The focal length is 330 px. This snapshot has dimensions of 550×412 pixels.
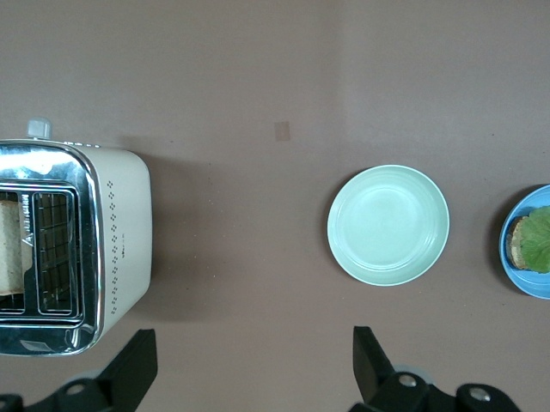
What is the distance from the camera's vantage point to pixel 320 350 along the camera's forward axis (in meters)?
0.588

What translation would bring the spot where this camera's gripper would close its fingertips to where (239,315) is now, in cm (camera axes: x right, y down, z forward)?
(-5.6, 12.1, 41.2)

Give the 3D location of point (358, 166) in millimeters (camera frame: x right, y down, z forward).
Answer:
(133, -72, 546)

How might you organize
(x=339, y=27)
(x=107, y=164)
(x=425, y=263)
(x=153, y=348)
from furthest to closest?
(x=425, y=263) → (x=339, y=27) → (x=107, y=164) → (x=153, y=348)

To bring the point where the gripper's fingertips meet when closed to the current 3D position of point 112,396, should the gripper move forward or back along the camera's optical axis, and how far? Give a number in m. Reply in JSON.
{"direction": "back", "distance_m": 0.053}

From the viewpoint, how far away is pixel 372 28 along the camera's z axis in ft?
1.700

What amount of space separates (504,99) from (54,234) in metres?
0.681

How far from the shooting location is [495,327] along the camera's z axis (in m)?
0.589

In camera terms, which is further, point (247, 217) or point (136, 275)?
point (247, 217)

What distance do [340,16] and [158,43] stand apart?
28.6 cm

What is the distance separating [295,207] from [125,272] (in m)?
0.271

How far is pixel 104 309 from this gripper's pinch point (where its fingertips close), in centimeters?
30.4

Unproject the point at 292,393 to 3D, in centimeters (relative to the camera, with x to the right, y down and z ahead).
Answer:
(2.7, 33.3, 59.8)

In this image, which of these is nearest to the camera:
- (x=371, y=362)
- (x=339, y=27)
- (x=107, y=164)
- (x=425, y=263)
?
(x=371, y=362)

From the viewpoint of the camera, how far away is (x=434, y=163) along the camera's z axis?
54.9cm

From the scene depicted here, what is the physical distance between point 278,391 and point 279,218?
0.317m

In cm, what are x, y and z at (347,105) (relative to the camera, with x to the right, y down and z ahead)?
(11.2, -16.8, 53.3)

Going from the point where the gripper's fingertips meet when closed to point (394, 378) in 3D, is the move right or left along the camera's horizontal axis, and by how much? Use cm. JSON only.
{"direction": "right", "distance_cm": 4.8}

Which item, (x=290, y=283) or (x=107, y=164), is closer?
(x=107, y=164)

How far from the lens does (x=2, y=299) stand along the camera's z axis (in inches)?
14.64

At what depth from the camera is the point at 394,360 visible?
0.593 meters

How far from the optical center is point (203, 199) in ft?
1.796

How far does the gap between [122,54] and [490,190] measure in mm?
637

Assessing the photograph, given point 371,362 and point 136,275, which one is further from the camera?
point 136,275

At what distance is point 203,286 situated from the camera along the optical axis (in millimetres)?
567

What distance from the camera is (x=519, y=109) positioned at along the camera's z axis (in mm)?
540

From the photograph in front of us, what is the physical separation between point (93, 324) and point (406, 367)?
0.508 metres
